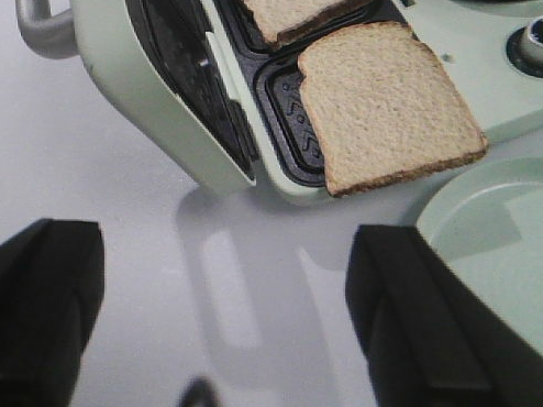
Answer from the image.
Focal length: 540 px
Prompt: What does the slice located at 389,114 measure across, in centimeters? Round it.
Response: About 10 centimeters, judging by the image.

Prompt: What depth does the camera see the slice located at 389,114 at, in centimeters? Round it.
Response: It's about 38 centimeters away.

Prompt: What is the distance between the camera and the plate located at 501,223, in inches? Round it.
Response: About 15 inches.

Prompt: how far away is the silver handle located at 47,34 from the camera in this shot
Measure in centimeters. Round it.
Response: The silver handle located at 47,34 sits about 28 centimeters away.

